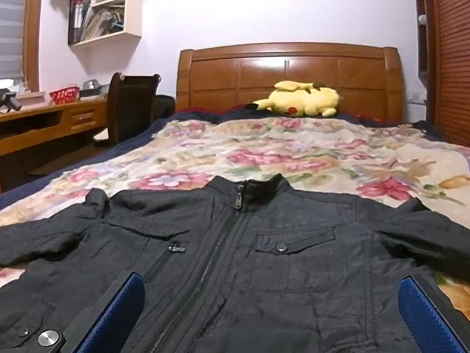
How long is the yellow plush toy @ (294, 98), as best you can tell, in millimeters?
Approx. 389 mm

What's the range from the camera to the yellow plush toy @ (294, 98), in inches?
Approx. 65.7 in

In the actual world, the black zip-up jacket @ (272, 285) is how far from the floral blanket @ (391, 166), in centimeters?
Approx. 63.6 cm

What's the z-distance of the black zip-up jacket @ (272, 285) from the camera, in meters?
Approx. 0.331 m

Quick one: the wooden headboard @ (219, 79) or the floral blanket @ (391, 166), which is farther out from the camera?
The wooden headboard

